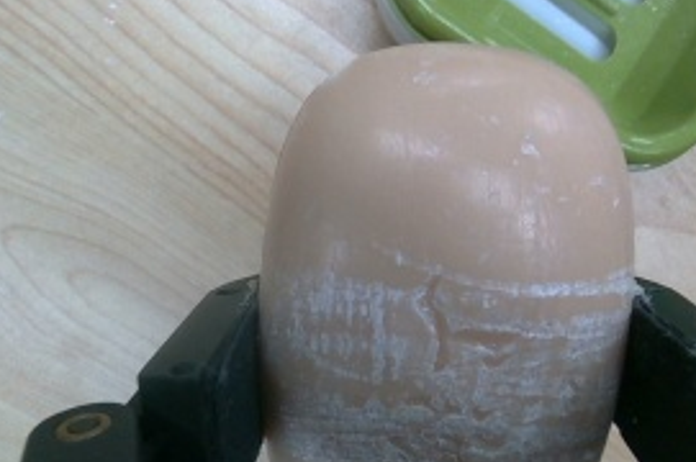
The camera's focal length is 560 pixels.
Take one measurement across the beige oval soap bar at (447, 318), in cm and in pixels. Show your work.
Real size ≈ 5.3 cm
Edges: (263, 318), (627, 318)
Size in the image = 627 - 263 = 364 px
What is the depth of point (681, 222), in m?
0.179
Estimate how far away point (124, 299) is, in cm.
17.0
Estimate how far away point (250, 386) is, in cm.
8.2
